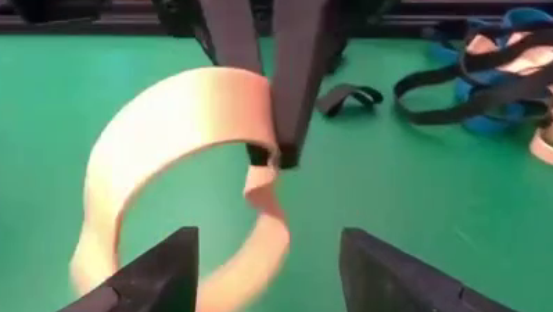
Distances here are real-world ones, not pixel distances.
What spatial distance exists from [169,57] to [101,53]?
3.29 inches

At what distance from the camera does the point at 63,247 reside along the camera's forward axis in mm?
298

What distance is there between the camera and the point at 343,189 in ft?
1.11

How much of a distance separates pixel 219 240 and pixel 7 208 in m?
0.17

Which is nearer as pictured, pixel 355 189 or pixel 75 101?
pixel 355 189

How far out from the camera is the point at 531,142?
37.1cm

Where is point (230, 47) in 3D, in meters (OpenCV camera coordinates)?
(-0.011, -0.024, 0.101)

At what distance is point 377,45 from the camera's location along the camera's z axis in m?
0.49

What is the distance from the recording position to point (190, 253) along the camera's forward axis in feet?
0.29

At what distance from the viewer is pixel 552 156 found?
35.0cm

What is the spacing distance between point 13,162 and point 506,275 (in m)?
0.38

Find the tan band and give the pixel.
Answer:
[180, 192]

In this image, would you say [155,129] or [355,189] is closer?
[155,129]

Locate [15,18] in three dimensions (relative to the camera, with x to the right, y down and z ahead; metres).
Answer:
(-0.338, -0.179, 0.554)

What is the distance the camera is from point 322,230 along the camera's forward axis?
30.8cm

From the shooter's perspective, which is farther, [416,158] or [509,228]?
[416,158]

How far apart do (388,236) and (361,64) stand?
0.21 metres

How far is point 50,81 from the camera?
461 mm
